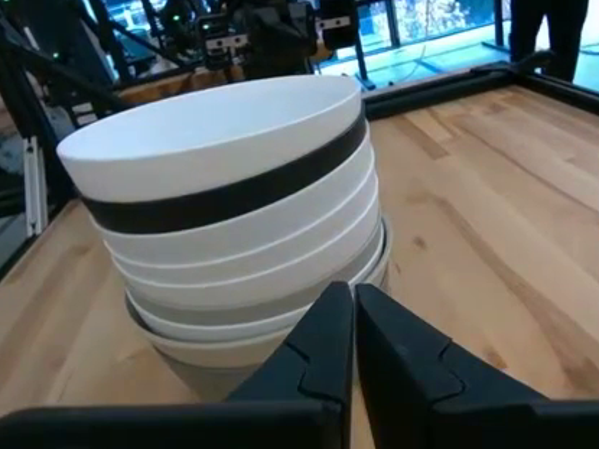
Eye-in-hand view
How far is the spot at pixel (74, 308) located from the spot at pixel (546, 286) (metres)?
0.405 metres
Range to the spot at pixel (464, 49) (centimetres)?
423.9 centimetres
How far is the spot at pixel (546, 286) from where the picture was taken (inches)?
12.3 inches
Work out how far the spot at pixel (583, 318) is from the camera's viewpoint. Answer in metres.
0.281 metres
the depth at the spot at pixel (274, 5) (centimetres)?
50.3 centimetres
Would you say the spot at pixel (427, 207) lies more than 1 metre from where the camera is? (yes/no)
No
